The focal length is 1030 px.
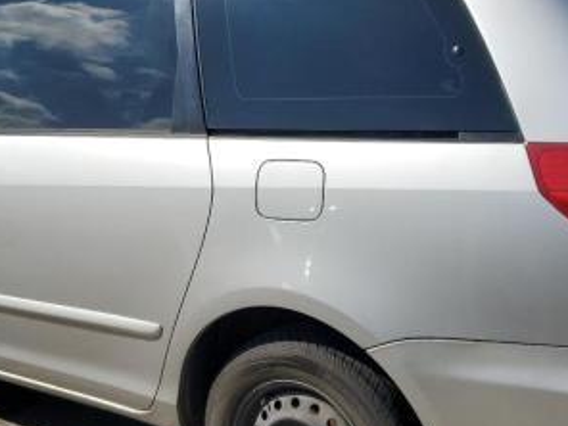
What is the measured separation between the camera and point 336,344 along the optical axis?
2.77m

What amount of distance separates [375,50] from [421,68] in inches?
5.6

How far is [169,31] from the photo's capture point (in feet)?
10.3

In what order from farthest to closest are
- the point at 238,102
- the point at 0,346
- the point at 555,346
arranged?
the point at 0,346 → the point at 238,102 → the point at 555,346

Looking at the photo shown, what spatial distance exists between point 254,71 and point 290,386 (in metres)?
0.90

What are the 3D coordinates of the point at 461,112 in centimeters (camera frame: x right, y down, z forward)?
(44, -25, 257)

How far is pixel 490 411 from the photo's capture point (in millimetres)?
2514

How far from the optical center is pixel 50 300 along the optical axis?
340 cm

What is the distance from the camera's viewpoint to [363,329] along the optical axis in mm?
2623

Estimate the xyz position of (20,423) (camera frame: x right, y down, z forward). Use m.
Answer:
(-1.07, 0.86, 4.13)

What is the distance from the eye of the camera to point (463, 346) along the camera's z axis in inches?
99.0

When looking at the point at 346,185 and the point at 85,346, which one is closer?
the point at 346,185

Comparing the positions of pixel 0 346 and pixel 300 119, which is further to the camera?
pixel 0 346

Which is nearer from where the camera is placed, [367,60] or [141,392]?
[367,60]

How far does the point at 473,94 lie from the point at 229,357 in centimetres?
111

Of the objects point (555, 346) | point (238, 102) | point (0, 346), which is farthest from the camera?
point (0, 346)

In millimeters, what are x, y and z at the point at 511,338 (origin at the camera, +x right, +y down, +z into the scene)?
(544, 301, 2458)

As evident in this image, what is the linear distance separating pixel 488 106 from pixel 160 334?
123 centimetres

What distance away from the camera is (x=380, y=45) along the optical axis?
2711 millimetres

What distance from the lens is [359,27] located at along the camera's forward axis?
9.05 ft

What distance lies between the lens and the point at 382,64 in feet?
8.85

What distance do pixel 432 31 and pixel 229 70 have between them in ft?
2.09

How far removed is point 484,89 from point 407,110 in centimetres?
20
